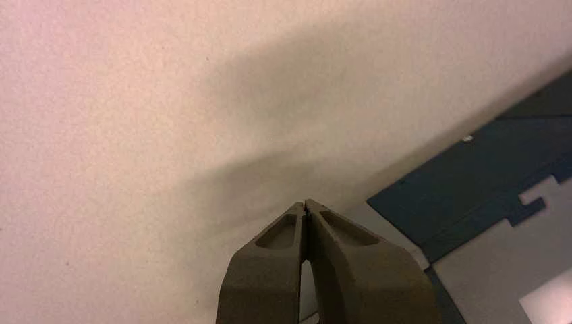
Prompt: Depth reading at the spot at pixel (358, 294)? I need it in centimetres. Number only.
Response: 7.0

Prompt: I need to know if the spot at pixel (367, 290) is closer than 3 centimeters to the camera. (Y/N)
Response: N

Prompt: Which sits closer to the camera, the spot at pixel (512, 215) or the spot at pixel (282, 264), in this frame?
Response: spot at pixel (282, 264)

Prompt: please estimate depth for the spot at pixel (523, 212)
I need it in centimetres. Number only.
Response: 12.5

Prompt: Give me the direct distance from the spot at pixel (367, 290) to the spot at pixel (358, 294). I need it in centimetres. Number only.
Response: 0.2

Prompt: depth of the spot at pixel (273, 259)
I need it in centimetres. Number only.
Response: 8.2

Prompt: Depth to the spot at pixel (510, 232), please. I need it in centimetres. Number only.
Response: 12.5

